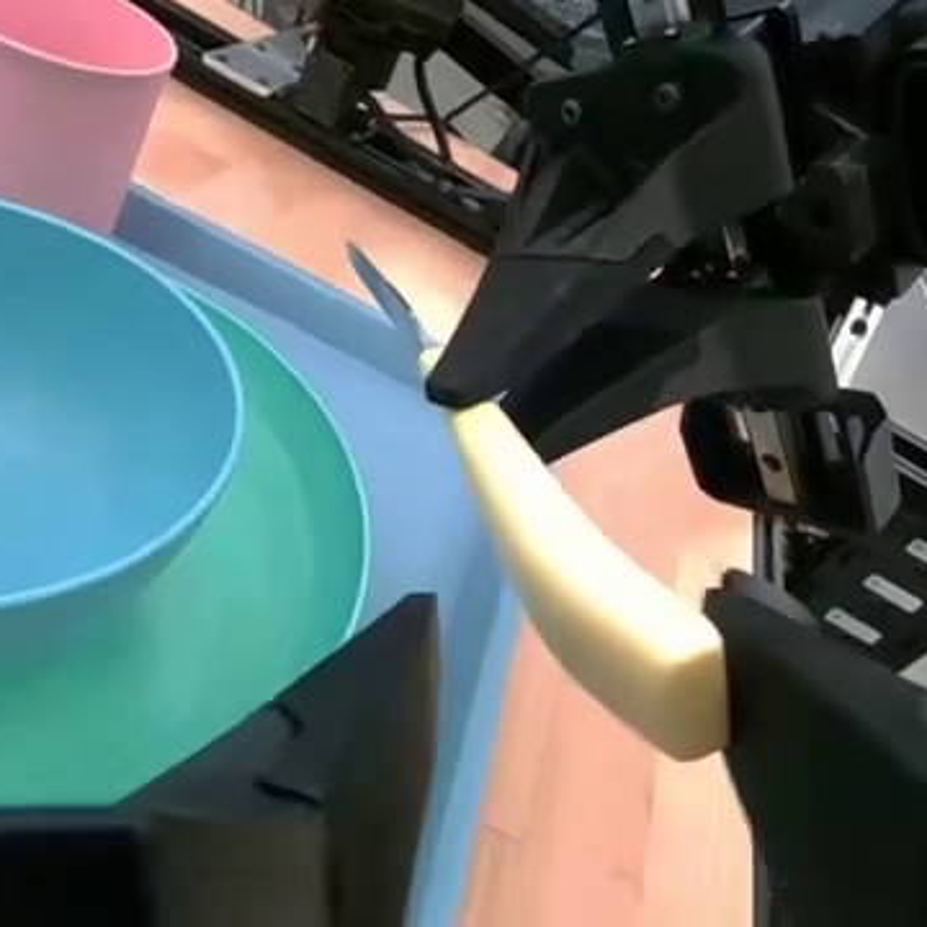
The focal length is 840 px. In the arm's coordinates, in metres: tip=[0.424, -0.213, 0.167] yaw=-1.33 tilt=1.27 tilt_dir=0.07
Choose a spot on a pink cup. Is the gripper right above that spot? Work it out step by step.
Pink cup: at (57, 65)
Where the gripper would land: (563, 618)
Offset right in the picture ≈ -0.147 m
Offset up in the picture ≈ 0.244 m
Picture right, in the arm's axes = (cos(yaw), sin(yaw)) = (cos(-1.33), sin(-1.33)) = (0.238, -0.971)
Picture up, in the arm's axes = (-sin(yaw), cos(yaw)) = (0.971, 0.238)
Move = offset right * picture right + offset up * picture up = -0.147 * (0.238, -0.971) + 0.244 * (0.971, 0.238) = (0.202, 0.201) m
Goal = tip + move = (0.424, -0.213) + (0.202, 0.201) = (0.626, -0.012) m
Length of the move = sqrt(0.202^2 + 0.201^2) = 0.285 m
Lined up (within 0.02 m)? 0.285 >= 0.02, so no
